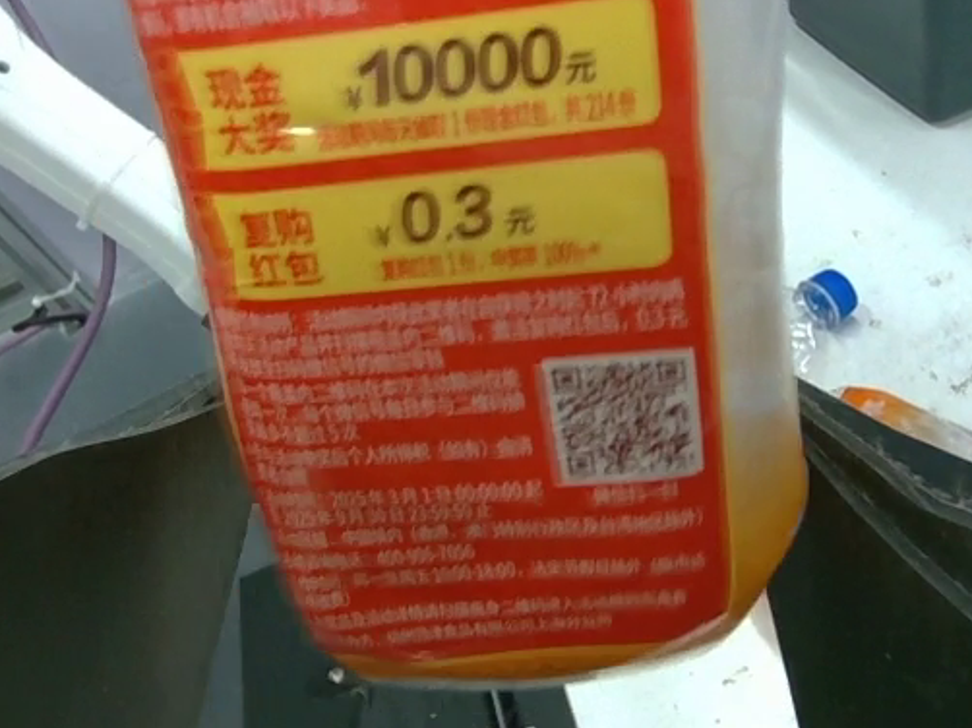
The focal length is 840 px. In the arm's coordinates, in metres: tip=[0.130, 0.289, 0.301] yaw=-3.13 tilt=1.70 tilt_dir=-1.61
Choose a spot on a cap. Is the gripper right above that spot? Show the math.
Cap: pixel (829, 297)
Where the gripper would land: below the picture
Error right in the picture: about 0.103 m
Error up in the picture: about 0.252 m
Picture right, in the arm's axes = (cos(yaw), sin(yaw)) = (cos(-3.13), sin(-3.13)) = (-1.000, -0.012)
Picture up, in the arm's axes = (-sin(yaw), cos(yaw)) = (0.012, -1.000)
Move = error right * picture right + error up * picture up = 0.103 * (-1.000, -0.012) + 0.252 * (0.012, -1.000) = (-0.100, -0.253) m
New position = tip + move = (0.130, 0.289) + (-0.100, -0.253) = (0.030, 0.036) m
Distance to move = sqrt((-0.100)^2 + (-0.253)^2) = 0.272 m
Lined up (within 0.02 m)? 0.272 >= 0.02, so no
